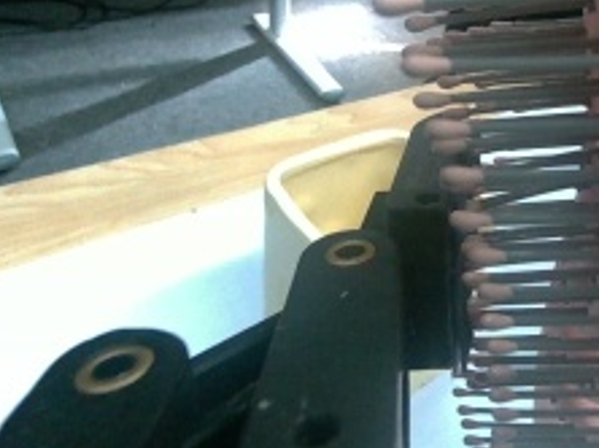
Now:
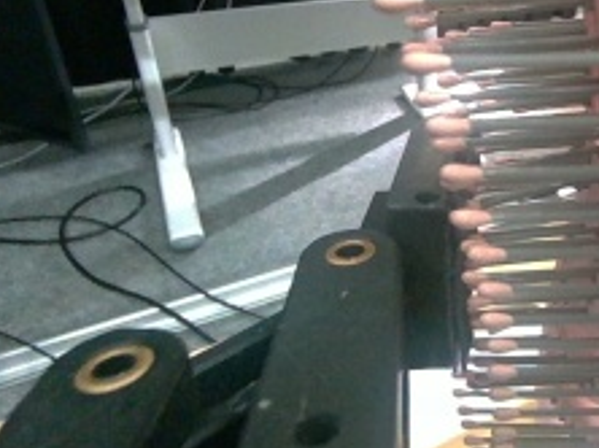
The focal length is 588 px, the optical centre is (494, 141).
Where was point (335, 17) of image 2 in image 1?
out of view
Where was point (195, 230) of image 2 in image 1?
[8, 151]
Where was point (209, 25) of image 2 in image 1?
out of view
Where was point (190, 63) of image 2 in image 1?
out of view
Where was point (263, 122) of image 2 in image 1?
[89, 43]
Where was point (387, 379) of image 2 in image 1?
on the gripper
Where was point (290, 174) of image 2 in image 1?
[124, 97]
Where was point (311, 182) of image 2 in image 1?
[150, 106]
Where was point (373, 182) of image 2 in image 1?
[222, 107]
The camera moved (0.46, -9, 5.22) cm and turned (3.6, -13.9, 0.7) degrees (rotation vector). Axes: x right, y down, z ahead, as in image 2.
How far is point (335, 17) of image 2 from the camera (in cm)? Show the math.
Same point in image 1: out of view, so can't triangulate
Estimated depth ≈ 159.9 cm
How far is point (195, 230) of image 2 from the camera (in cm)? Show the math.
Same point in image 1: (8, 151)
Lens distortion: small
Without the rotation = (8, 151) rotated by (-3.6, 13.9, -0.7) degrees = (211, 188)
Shift in y = 188 - 230 = -42 px
Pixels from centre = 188 - 141 = 47 px
Depth = (focal length * move down - pixels from centre * move ahead) / shift = (588 * (-9) - 47 * 5.22) / (-42) = (-5292 - 245.34) / (-42) = -5537.34 / (-42) = 131.8 cm
